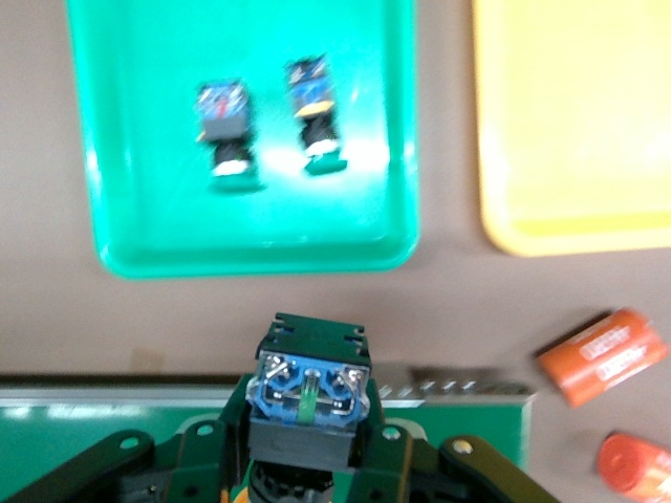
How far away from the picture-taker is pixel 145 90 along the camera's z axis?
1.056 feet

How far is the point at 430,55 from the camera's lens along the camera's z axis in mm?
313

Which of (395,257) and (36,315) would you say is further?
(36,315)

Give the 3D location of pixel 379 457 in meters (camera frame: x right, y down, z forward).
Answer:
(0.010, 0.052, 0.103)

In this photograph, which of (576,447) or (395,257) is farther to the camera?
(576,447)

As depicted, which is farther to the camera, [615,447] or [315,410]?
[615,447]

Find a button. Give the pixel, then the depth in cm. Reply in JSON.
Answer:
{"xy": [306, 403], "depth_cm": 12.4}

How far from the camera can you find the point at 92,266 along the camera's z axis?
1.126 feet

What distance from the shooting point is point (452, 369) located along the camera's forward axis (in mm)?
348

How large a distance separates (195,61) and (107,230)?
150 millimetres

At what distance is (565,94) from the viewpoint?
1.030 ft

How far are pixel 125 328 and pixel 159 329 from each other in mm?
31

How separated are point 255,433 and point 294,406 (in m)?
0.014

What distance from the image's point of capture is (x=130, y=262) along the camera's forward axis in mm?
322

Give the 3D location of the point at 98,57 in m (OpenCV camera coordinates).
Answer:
(-0.182, -0.148, 0.304)

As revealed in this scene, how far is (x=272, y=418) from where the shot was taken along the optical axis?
0.405 ft

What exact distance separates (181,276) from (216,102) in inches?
5.29

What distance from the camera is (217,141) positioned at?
302 millimetres
